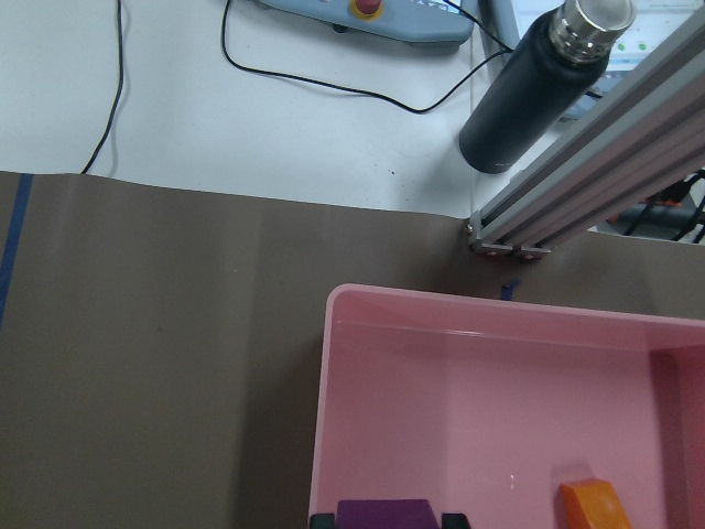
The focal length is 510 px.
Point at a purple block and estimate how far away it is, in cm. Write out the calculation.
Pixel: (356, 513)
Edge pixels: (337, 514), (433, 514)
Size in the image = 433 - 337 = 96 px
Physical size ≈ 3.1 cm
Distance from the camera = focal length · physical size / size in the image = 510 · 3.1 / 96 = 16.5 cm
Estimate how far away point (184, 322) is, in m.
0.407
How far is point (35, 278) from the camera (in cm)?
40.1
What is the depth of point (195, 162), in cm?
55.5
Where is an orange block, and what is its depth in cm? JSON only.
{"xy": [593, 506], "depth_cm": 38.1}
